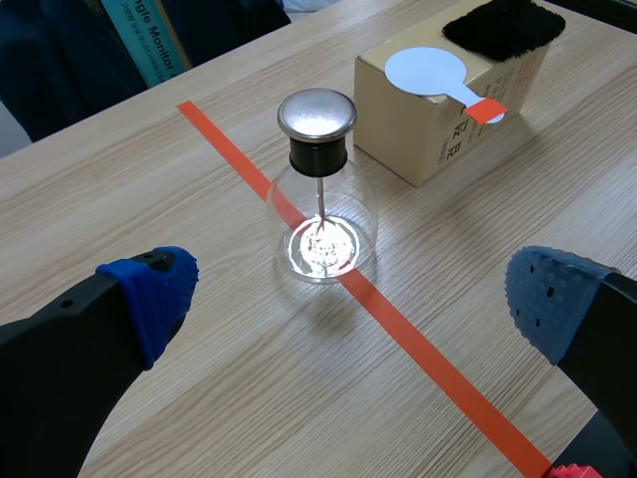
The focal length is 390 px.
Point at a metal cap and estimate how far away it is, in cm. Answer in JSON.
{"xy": [317, 115], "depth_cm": 23.7}
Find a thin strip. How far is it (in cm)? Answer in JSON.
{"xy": [503, 433], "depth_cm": 27.5}
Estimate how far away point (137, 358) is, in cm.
9.2
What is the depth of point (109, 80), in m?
0.521
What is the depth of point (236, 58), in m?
0.547
